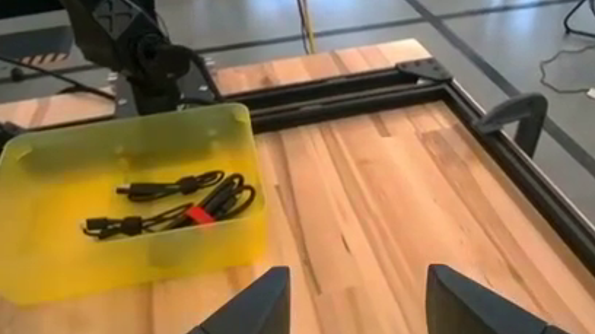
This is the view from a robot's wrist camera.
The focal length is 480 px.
does the tool need to go right to center on the red strap at (196, 213)
(a) No
(b) Yes
a
In order to align with the yellow tray at (24, 260), should the arm translate left or right?
(a) left
(b) right
a
what's the forward distance to the yellow tray at (24, 260) from the fingertips along the tool axis
(a) 16.1 centimeters
(b) 24.1 centimeters
b
What distance is the red strap at (196, 213) from the camera at?
(a) 45.6 centimeters
(b) 100.0 centimeters
a
